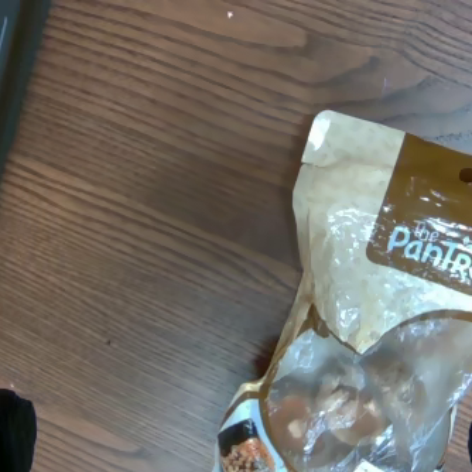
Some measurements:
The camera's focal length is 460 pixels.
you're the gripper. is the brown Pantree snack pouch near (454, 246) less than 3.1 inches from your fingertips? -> no
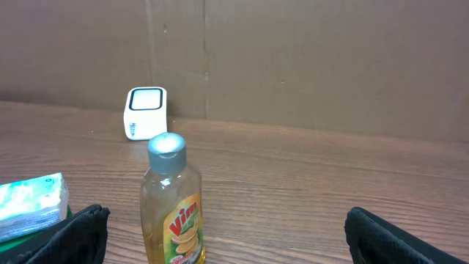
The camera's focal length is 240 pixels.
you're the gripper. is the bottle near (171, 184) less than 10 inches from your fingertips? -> yes
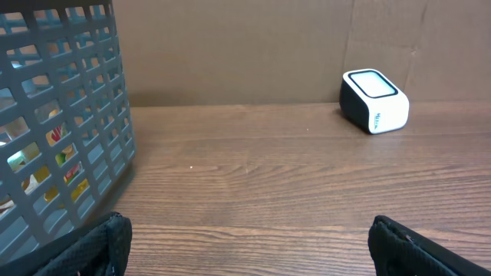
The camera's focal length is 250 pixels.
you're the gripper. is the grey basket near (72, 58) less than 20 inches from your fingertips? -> yes
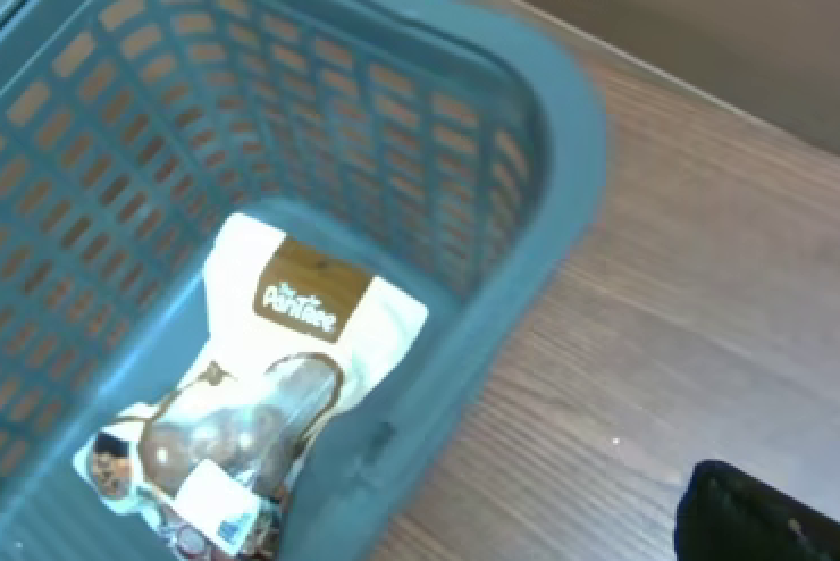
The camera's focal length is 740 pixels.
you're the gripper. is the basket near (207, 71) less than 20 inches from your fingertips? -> yes
